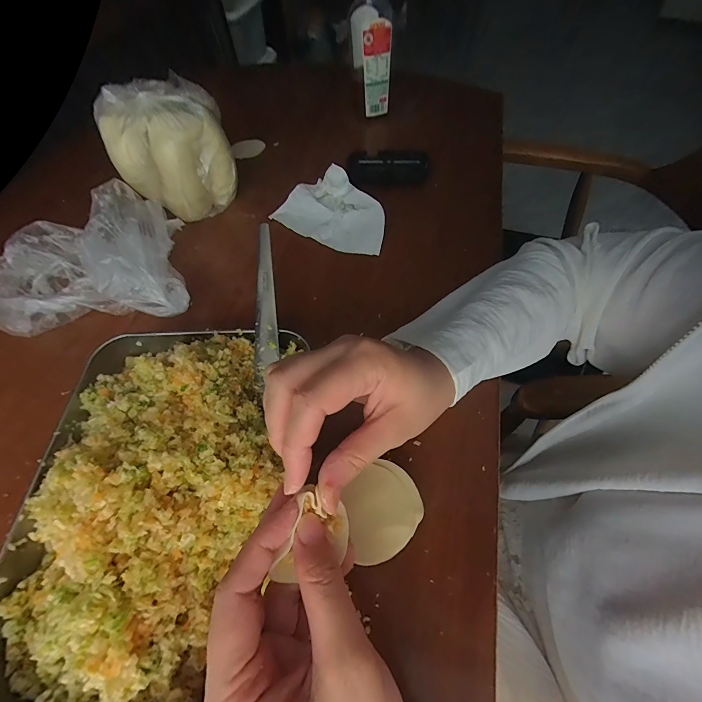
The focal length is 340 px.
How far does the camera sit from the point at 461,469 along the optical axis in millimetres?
276

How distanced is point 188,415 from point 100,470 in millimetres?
58

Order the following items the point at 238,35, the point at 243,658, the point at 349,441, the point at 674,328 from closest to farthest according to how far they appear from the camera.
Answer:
1. the point at 243,658
2. the point at 349,441
3. the point at 674,328
4. the point at 238,35

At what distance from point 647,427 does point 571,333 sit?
0.10 metres

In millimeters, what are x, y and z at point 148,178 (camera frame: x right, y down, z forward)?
(-251, -213, 421)

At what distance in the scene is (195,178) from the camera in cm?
42.0

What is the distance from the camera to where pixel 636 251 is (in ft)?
0.94

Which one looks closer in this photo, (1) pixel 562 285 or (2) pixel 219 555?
(2) pixel 219 555

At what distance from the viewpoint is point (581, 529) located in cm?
28.6

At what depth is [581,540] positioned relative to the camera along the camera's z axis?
0.28 m

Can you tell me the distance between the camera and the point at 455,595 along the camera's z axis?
0.772ft

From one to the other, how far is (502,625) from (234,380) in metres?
0.37

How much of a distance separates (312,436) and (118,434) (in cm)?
15.3

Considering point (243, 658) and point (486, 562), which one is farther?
point (486, 562)

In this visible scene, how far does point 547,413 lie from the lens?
459 mm

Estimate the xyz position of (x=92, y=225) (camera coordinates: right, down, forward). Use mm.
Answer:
(-263, -128, 347)

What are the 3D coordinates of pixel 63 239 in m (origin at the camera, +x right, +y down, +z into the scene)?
(-0.326, -0.127, 0.386)

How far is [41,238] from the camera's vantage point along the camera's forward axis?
374 mm

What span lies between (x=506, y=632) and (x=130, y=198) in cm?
59.6

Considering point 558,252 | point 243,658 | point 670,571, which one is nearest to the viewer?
point 243,658

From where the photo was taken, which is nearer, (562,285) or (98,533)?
(98,533)

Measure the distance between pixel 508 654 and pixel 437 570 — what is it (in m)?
0.20

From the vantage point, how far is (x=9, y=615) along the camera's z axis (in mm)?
216
